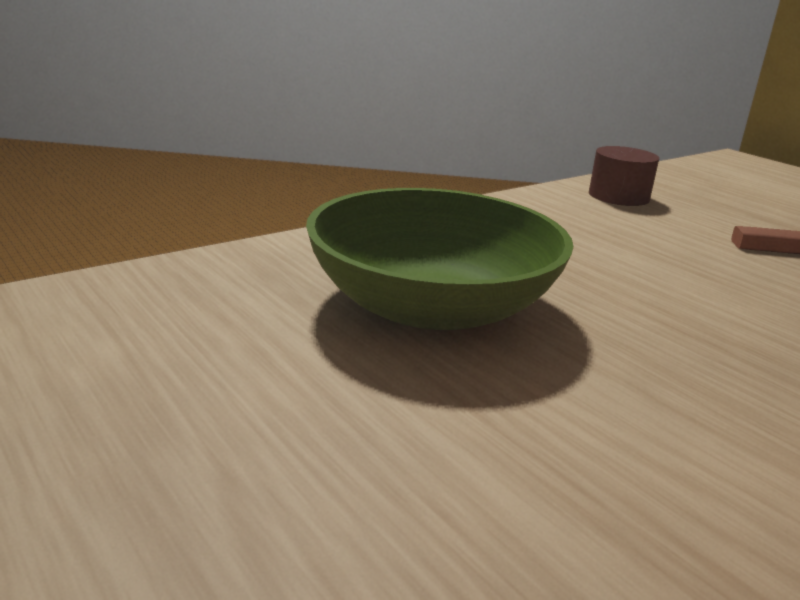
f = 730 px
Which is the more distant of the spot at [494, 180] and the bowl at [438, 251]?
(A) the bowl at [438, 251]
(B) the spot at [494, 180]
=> (B) the spot at [494, 180]
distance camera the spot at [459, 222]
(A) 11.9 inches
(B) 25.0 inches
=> (A) 11.9 inches
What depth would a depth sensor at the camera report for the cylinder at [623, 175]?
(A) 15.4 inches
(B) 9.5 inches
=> (A) 15.4 inches
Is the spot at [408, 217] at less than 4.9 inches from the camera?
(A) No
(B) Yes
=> (A) No
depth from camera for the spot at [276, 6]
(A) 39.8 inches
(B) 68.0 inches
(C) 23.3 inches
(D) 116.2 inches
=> (D) 116.2 inches
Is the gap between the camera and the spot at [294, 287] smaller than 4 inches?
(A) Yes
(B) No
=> (B) No
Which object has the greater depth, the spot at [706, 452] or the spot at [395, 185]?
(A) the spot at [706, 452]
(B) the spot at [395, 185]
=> (B) the spot at [395, 185]
